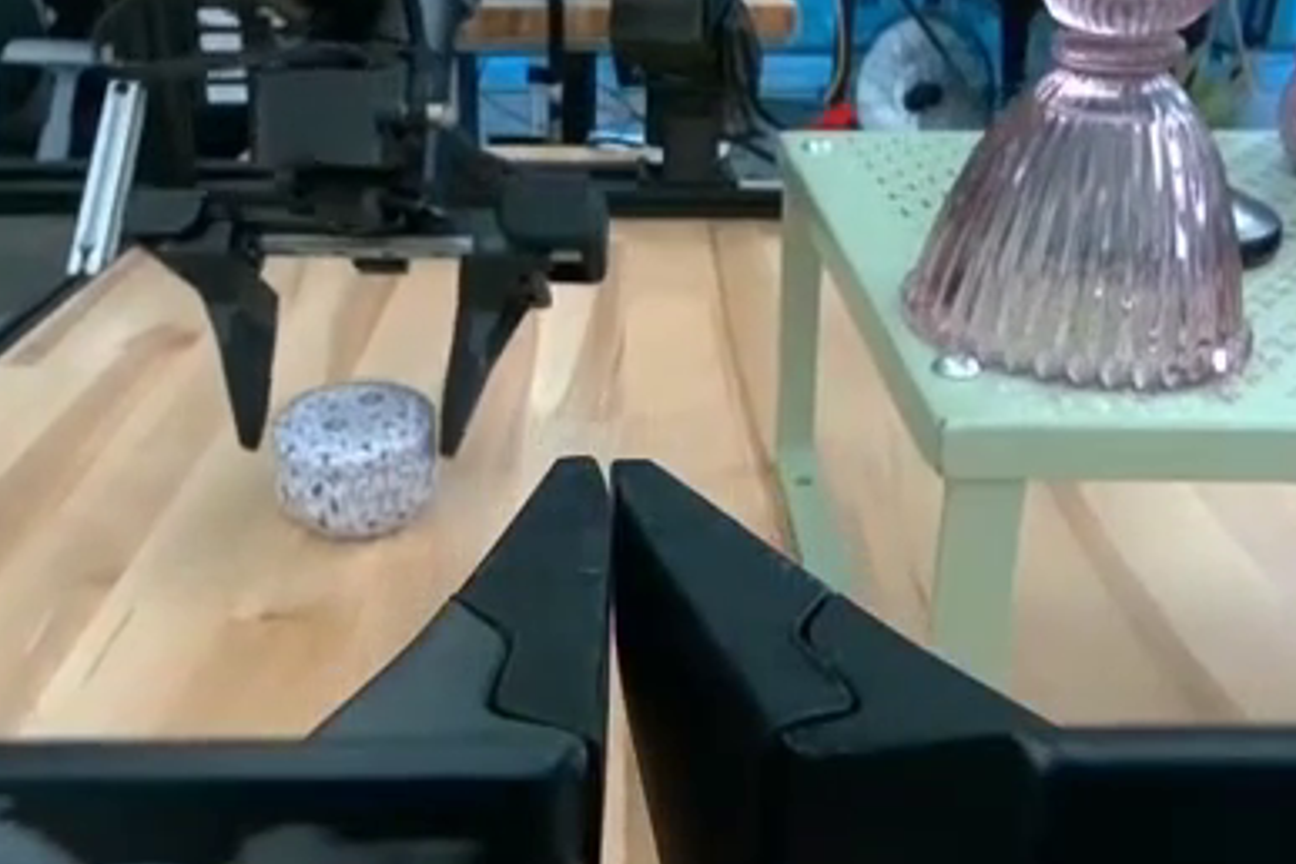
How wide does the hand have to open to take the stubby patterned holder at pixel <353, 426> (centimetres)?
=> Looks like 5.8 cm.
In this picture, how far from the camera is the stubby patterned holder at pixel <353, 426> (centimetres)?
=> Roughly 39.7 cm.
